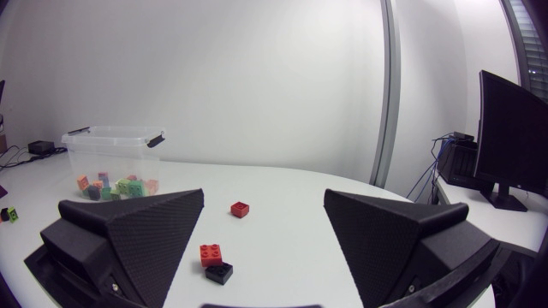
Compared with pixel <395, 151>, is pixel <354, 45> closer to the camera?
yes
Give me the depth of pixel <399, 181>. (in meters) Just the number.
0.968
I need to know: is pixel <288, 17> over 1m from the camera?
no
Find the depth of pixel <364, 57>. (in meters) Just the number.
0.787
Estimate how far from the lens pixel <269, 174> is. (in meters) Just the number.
0.715
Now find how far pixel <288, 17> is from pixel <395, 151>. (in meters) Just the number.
0.881
